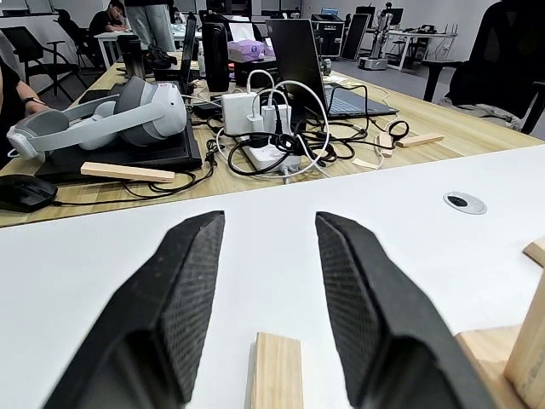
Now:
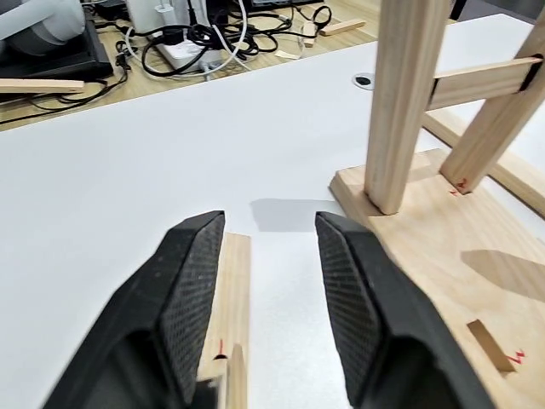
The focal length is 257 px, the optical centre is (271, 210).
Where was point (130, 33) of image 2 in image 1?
[220, 133]
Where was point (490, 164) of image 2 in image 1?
out of view
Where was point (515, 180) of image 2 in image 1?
out of view
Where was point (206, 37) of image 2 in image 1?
[288, 144]
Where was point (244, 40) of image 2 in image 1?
[325, 149]
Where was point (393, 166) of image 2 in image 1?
out of view
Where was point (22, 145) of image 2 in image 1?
[106, 230]
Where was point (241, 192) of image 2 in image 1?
[320, 329]
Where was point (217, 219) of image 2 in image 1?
on the gripper
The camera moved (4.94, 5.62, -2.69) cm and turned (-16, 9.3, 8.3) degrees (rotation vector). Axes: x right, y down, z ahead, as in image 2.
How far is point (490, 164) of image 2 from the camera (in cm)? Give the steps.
In image 1: out of view, so can't triangulate
Depth ≈ 24.1 cm
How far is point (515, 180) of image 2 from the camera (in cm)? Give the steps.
In image 1: out of view, so can't triangulate
Depth ≈ 29.9 cm
